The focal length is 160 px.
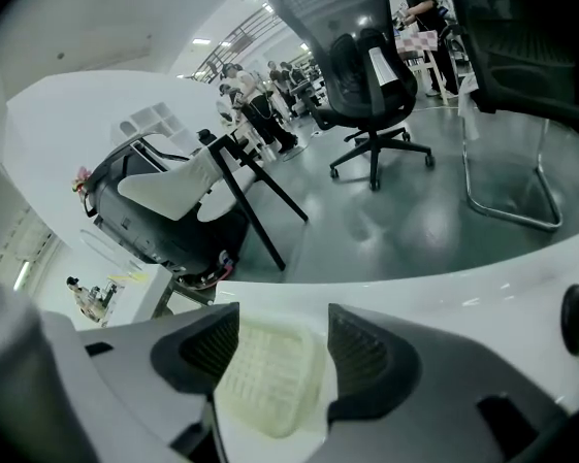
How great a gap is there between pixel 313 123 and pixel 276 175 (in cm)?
176.5

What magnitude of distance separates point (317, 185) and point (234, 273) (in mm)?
884

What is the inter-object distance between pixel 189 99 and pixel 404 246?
12.773 feet

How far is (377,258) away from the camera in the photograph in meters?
0.596

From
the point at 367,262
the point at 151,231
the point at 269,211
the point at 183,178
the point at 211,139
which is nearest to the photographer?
the point at 183,178

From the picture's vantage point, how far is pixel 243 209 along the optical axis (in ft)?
1.976

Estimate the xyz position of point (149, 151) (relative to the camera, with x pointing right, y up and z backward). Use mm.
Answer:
(-856, 495, -680)

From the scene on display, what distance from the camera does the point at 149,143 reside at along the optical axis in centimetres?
68.4

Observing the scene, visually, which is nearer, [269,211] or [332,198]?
[332,198]

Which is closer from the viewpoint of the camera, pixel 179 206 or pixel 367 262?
pixel 179 206

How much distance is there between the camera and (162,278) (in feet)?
1.245

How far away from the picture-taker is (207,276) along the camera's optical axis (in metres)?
0.919

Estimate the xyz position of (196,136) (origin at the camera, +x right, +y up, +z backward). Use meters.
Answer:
(-1.628, 1.685, -2.224)

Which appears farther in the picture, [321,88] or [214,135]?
[321,88]

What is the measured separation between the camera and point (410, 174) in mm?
741

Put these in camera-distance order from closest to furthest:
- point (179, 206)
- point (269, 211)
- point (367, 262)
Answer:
point (179, 206) < point (367, 262) < point (269, 211)

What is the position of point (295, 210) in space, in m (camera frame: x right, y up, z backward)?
(0.036, 0.117, -0.878)

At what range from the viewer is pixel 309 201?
1.078 m

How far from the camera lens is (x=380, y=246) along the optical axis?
0.616 metres

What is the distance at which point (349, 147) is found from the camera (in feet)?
4.205

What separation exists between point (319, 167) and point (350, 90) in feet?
2.666

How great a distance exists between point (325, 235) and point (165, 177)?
74.6cm

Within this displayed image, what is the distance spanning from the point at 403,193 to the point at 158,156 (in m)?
1.437
